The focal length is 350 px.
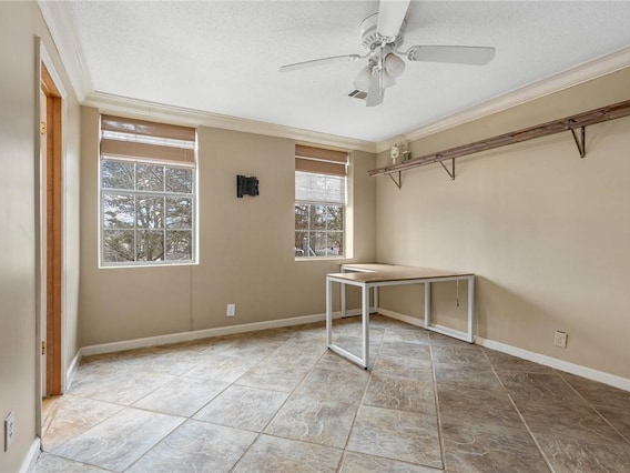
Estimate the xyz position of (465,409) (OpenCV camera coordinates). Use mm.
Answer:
(963, 1105, 2241)

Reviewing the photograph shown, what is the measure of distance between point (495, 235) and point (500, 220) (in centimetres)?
16

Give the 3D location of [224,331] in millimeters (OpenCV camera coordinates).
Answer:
(-1000, 1049, 3851)

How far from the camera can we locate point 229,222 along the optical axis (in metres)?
3.88

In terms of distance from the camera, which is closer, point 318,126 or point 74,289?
point 74,289

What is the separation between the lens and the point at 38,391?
1806 mm

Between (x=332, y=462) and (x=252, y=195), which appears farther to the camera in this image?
(x=252, y=195)

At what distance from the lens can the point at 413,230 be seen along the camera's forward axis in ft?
14.3

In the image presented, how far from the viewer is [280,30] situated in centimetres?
220

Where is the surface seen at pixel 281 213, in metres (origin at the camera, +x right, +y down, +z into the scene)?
(-0.41, -0.28, 4.23)

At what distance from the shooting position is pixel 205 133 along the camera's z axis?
3760 millimetres

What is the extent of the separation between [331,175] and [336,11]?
9.02ft

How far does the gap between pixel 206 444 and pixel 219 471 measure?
243 millimetres

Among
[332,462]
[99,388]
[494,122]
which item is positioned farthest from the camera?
[494,122]

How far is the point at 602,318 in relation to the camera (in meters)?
2.64

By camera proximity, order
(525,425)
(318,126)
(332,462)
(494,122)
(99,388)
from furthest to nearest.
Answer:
(318,126) > (494,122) > (99,388) > (525,425) > (332,462)

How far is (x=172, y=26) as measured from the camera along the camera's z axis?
215 centimetres

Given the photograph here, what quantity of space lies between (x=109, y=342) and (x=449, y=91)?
391 cm

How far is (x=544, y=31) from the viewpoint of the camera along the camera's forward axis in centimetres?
222

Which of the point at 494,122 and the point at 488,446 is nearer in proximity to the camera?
the point at 488,446

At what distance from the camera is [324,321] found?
4.46 meters

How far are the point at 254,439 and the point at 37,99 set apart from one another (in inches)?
83.2

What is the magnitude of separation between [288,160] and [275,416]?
117 inches
